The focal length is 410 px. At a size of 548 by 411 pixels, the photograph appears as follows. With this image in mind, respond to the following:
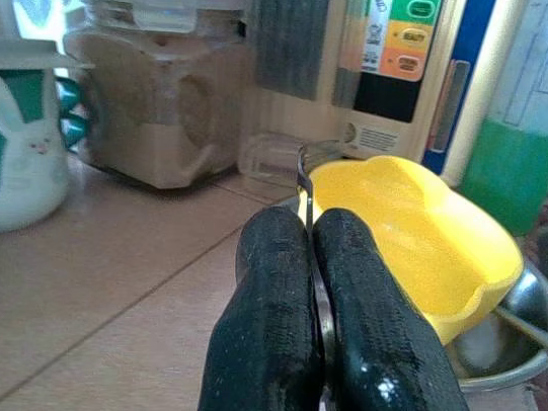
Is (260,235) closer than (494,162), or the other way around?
(260,235)

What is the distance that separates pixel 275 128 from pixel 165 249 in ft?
0.424

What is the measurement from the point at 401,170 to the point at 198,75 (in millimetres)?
149

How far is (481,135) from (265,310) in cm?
30.2

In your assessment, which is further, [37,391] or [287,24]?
[287,24]

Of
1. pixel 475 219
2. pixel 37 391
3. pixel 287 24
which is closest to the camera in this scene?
pixel 37 391

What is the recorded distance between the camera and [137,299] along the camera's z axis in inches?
8.60

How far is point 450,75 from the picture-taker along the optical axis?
11.80 inches

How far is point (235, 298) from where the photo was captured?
2.60 inches

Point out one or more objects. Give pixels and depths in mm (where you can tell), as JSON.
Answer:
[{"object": "thin metal strip", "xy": [305, 179]}, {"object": "bunny mug", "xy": [5, 148], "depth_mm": 226}, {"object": "yellow bowl", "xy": [410, 235], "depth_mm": 244}]

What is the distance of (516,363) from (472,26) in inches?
8.83

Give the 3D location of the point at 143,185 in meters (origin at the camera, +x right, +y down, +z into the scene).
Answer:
(-0.103, -0.015, 0.324)

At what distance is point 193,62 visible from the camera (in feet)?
0.893

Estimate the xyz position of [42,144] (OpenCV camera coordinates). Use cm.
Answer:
(-13.6, -3.6, 24.1)

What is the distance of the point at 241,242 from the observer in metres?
0.088

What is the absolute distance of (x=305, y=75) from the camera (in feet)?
1.007

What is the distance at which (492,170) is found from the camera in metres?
0.304

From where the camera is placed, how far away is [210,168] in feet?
1.041
